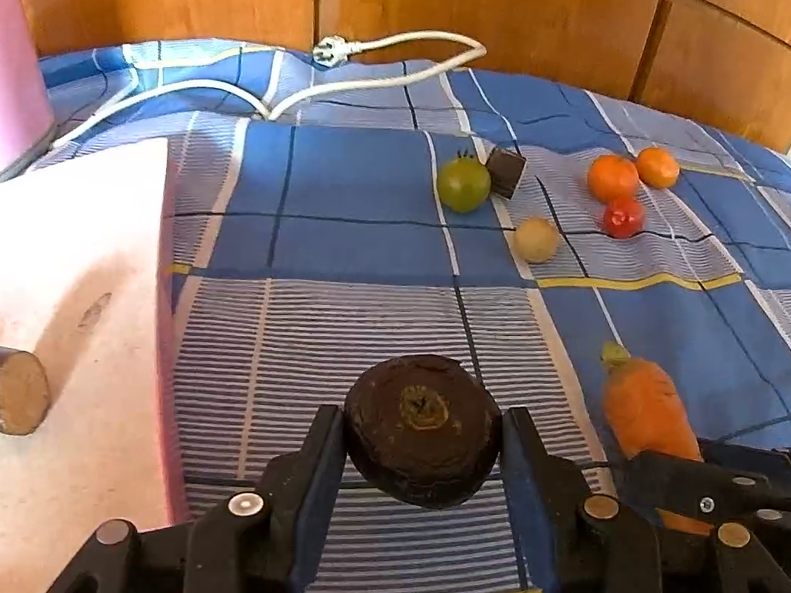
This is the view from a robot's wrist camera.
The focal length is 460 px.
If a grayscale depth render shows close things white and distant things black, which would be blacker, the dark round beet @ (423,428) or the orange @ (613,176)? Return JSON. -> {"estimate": "the orange"}
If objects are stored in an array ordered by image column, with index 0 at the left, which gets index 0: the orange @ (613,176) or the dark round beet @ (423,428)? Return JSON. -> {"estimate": "the dark round beet"}
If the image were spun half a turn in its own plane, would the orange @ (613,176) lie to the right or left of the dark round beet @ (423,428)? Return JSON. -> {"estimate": "left"}
